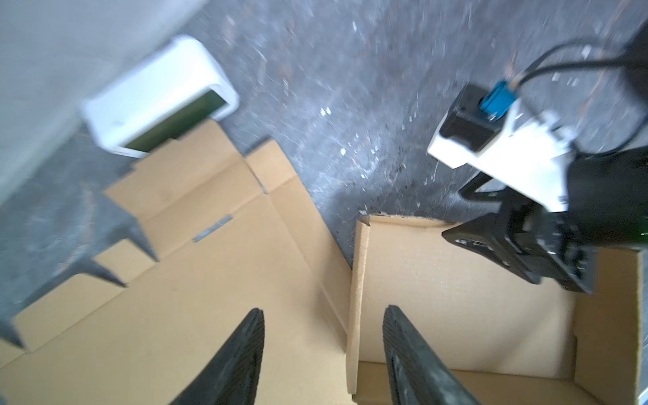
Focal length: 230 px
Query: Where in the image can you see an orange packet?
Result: Can't see any orange packet.
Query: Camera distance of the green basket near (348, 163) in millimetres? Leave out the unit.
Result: Green basket not visible.
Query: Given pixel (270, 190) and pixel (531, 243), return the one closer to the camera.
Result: pixel (531, 243)
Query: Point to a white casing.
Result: (158, 101)
